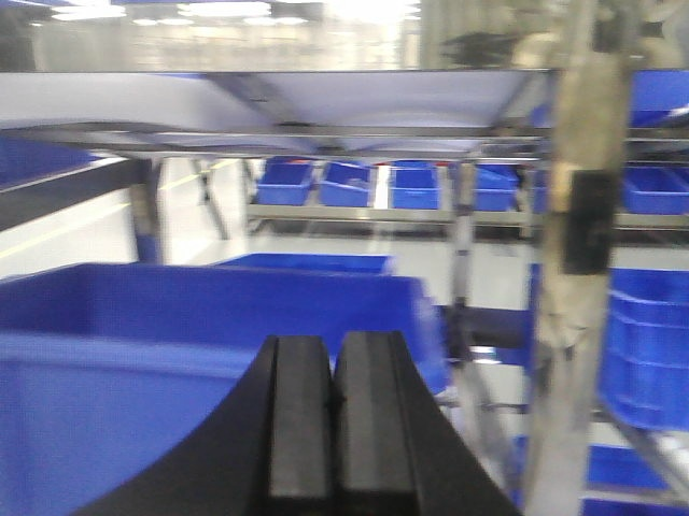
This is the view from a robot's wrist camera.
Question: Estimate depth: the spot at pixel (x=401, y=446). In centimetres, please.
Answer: 8.1

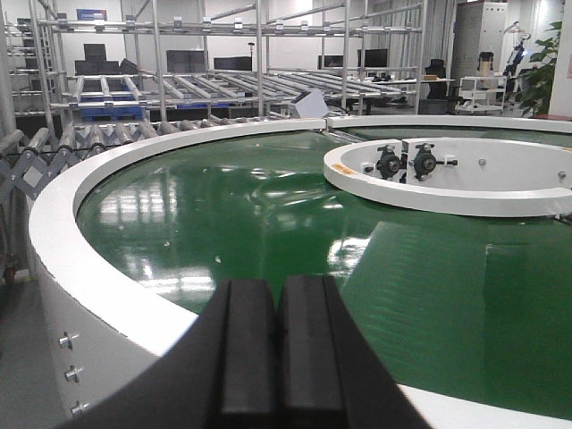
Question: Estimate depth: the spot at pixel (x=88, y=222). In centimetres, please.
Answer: 72.3

